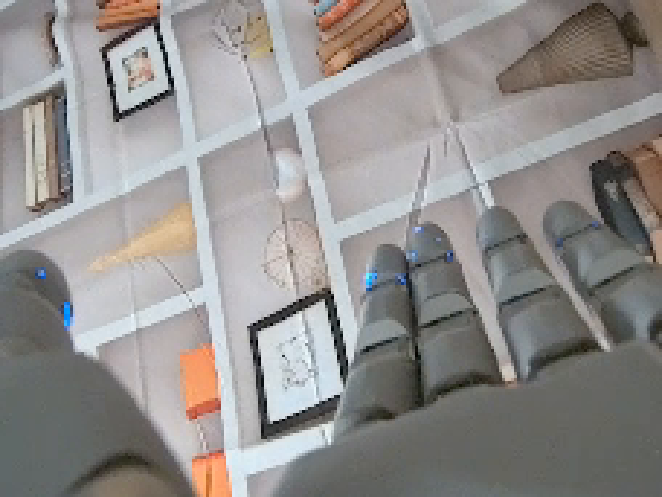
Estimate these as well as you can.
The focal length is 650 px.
Q1. What's the depth of the spot at (274, 396) in this frame? [mm] Just the number.
A1. 627

Q2. Tell me if the spot at (190, 385) is nearer to the camera than 1000 mm.
A2. Yes

Q3. Which of these two is further from the camera: the spot at (503, 4), the spot at (123, 36)?
A3. spot at (123, 36)

Q4. Tell me which of the spot at (103, 59) and the spot at (251, 236) is more distant from the lens.
A4. spot at (103, 59)

Q5. What's the depth of the spot at (18, 219) in this frame? [mm] Just the number.
A5. 841

Q6. Kindly provide the distance between the spot at (123, 36) and the spot at (103, 59). [mm] Just the number.
A6. 39

